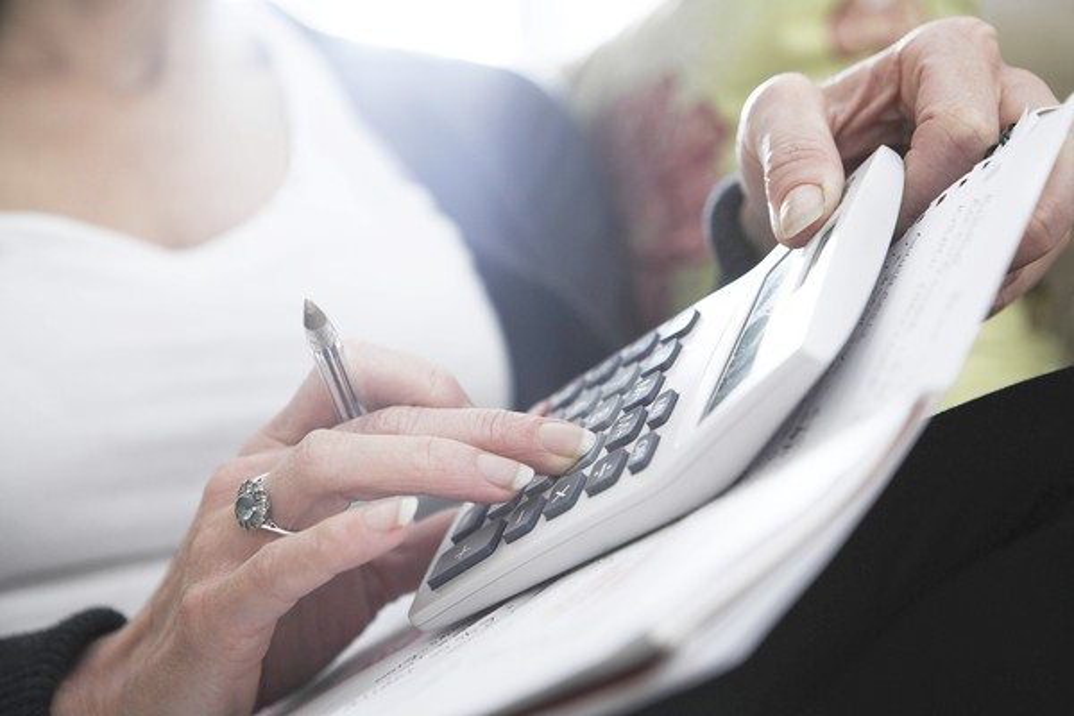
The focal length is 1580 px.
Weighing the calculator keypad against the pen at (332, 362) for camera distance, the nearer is the calculator keypad.
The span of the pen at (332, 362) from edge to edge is 0.8 cm.
